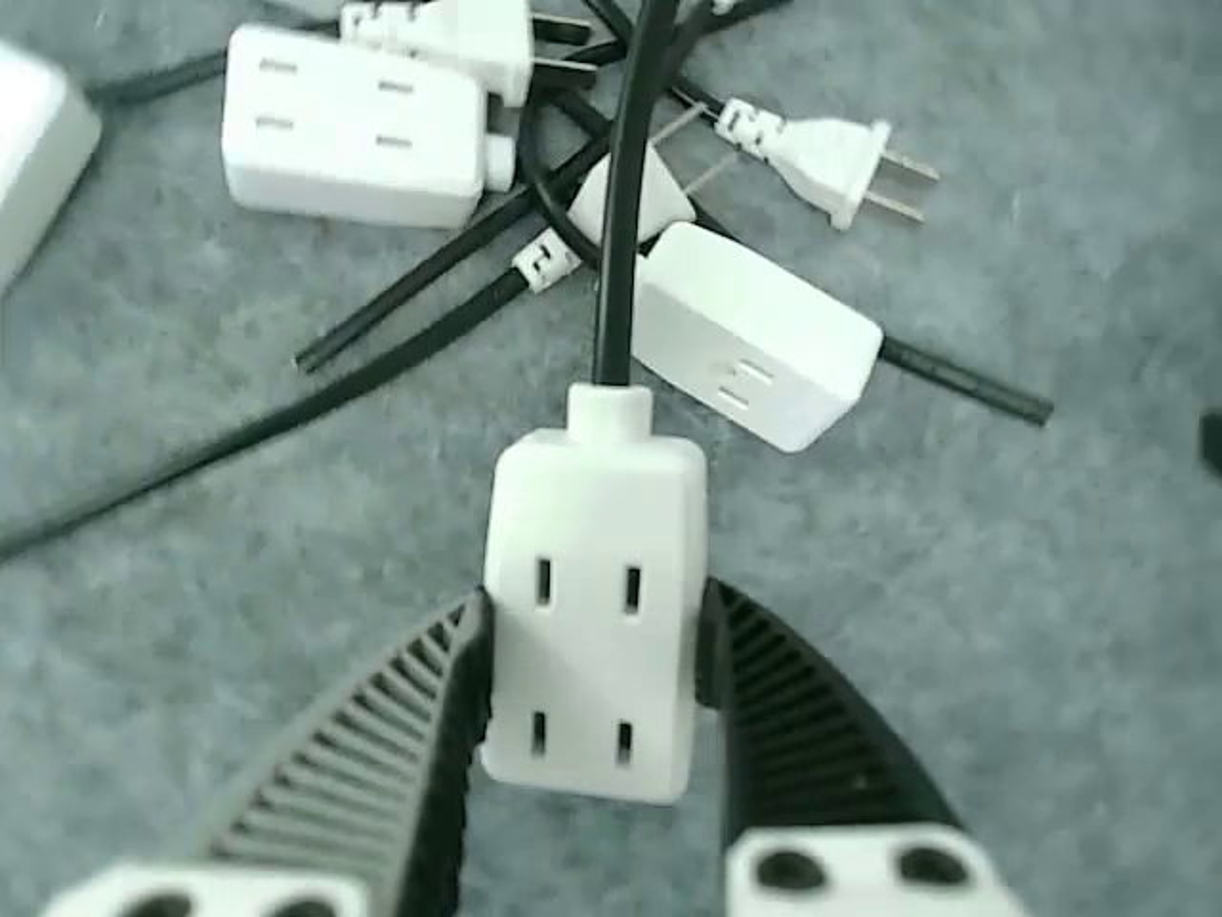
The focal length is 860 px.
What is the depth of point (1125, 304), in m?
0.193
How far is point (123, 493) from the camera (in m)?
0.165
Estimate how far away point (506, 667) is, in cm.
12.6
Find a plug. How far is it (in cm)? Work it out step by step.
Position in the image: (596, 562)
Endpoints: (578, 792), (608, 388)
Size in pixels = sqrt((608 - 578)^2 + (792 - 388)^2) = 405 px
Physical size: about 5.9 cm
Depth = focal length * physical size / size in pixels = 860 * 5.9 / 405 = 12.5 cm
